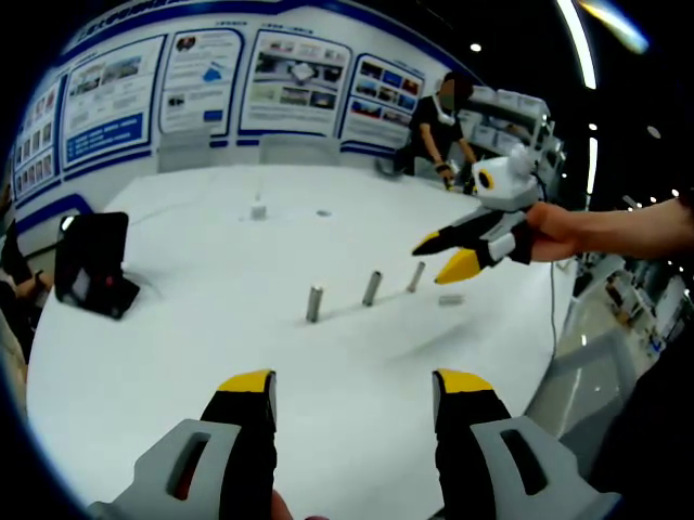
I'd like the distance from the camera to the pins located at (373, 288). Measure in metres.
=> 0.324 m
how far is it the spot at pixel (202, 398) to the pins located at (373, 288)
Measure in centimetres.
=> 26.0 cm
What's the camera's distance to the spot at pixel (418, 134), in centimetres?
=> 137.6 cm
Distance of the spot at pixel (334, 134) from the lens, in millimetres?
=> 2081 mm
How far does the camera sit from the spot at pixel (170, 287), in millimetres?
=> 269 mm
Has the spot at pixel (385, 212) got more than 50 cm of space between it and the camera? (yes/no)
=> Yes
